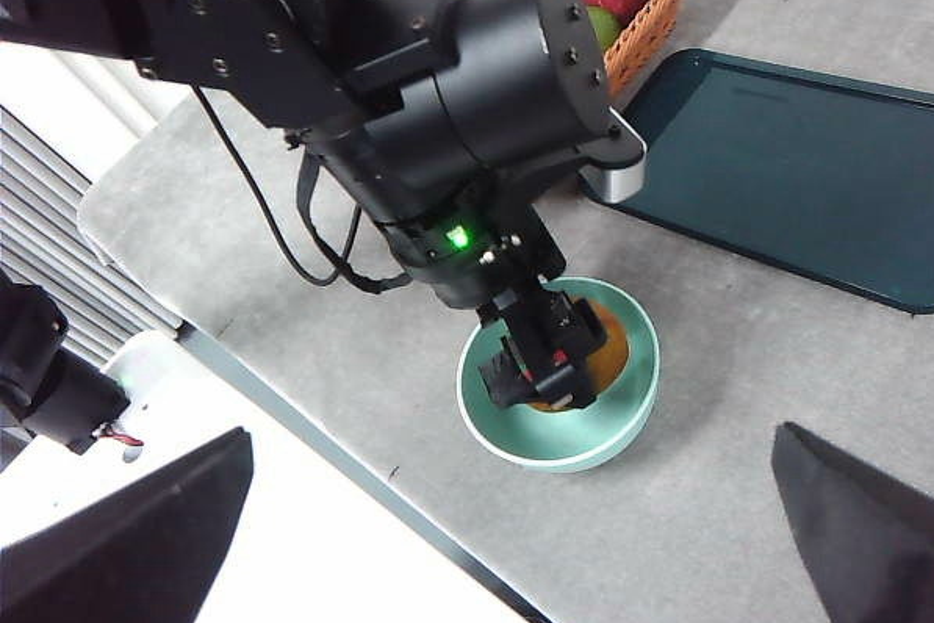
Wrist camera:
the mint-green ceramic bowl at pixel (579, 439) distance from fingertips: 297 mm
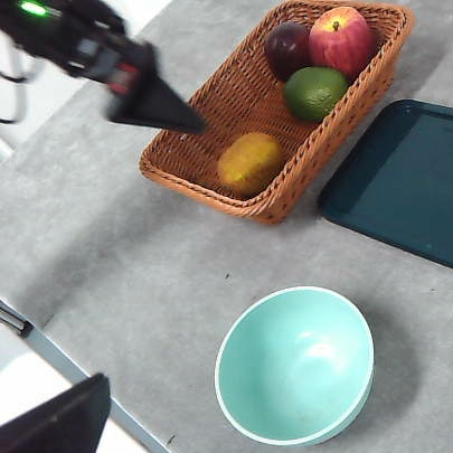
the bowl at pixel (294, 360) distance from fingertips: 291 mm
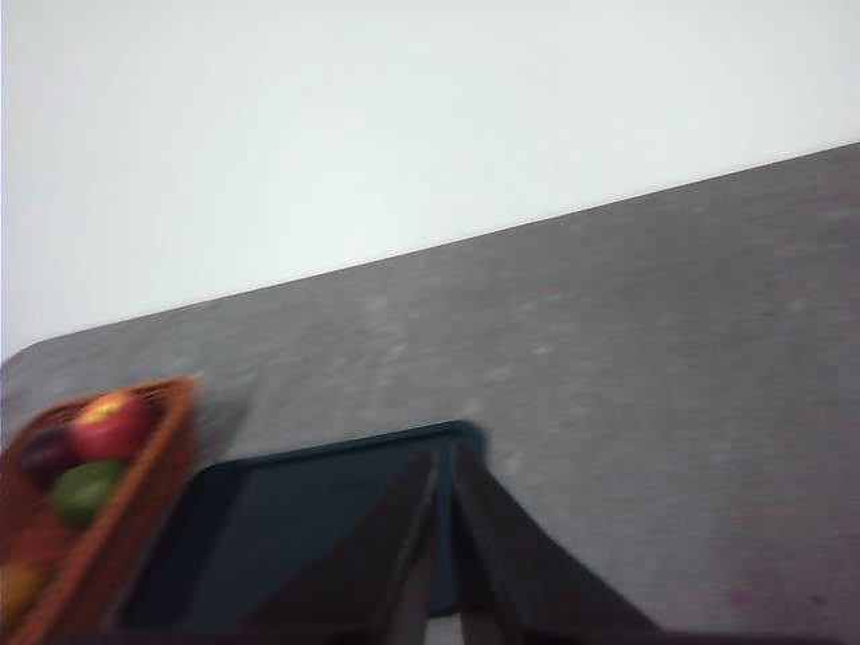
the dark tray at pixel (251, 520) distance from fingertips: 401 mm
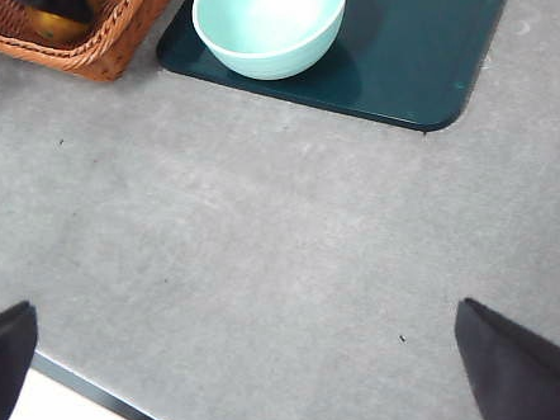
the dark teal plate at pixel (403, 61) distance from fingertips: 365 mm
